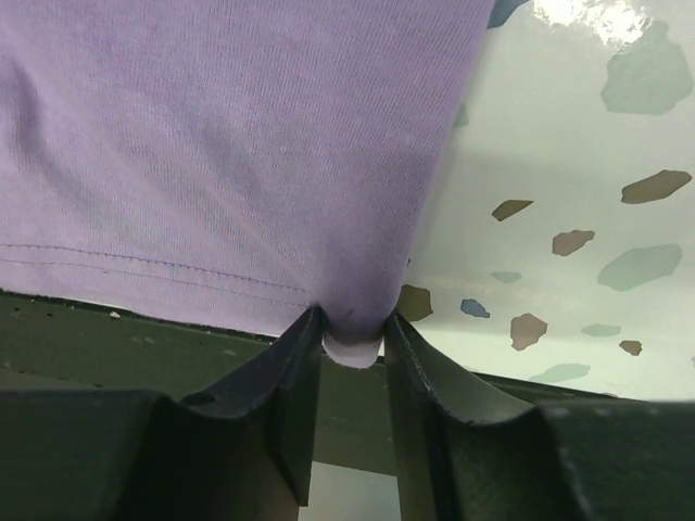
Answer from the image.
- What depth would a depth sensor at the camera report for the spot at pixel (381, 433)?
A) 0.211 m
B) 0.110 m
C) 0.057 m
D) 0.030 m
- A) 0.211 m
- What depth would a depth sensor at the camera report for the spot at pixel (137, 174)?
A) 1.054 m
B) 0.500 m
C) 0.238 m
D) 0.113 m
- D) 0.113 m
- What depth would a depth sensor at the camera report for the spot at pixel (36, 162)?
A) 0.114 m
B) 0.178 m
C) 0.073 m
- A) 0.114 m
